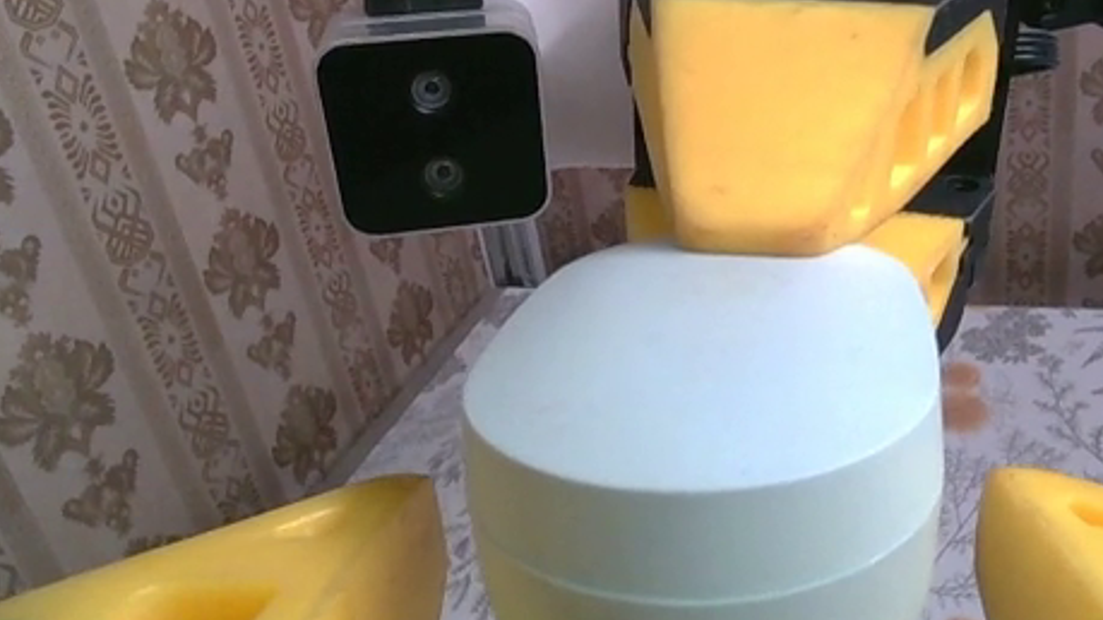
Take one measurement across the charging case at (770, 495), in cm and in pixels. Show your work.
True size: about 3.6 cm
Edges: (469, 495), (940, 495)
Size in pixels = 940 - 469 = 471 px
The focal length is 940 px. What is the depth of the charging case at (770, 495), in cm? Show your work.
Distance = focal length * true size / size in pixels = 940 * 3.6 / 471 = 7.2 cm
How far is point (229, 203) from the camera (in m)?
0.588
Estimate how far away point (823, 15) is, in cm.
11.0
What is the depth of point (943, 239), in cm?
14.9
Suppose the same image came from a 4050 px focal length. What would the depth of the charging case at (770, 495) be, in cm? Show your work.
Distance = focal length * true size / size in pixels = 4050 * 3.6 / 471 = 31.0 cm
